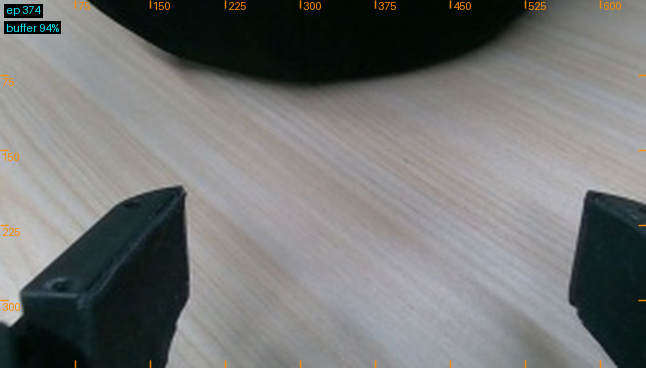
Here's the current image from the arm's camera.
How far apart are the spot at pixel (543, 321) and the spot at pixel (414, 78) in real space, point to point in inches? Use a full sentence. The Euclidean distance from the spot at pixel (543, 321) to the spot at pixel (414, 78) measures 3.2in.
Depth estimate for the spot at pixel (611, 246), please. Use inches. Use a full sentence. The picture puts the spot at pixel (611, 246) at a depth of 3.2in.
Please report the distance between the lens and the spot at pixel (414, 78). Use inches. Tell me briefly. The depth of the spot at pixel (414, 78) is 6.4in.
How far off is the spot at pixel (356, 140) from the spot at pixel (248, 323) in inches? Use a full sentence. Going straight from the spot at pixel (248, 323) to the spot at pixel (356, 140) covers 2.4in.
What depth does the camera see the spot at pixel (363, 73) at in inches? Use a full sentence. The spot at pixel (363, 73) lies at roughly 6.3in from the camera.
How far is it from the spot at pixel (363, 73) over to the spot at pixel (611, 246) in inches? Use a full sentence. The straight-line distance between the spot at pixel (363, 73) and the spot at pixel (611, 246) is 3.8in.
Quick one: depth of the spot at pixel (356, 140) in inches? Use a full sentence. The distance from the camera to the spot at pixel (356, 140) is 5.9in.
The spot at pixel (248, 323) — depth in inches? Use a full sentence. From the viewpoint of this photo, the spot at pixel (248, 323) is 4.8in away.
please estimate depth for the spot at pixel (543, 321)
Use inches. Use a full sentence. Looking through the camera, the spot at pixel (543, 321) is about 4.5in away.
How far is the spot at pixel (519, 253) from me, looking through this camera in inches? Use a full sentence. From the lens, the spot at pixel (519, 253) is about 4.9in away.
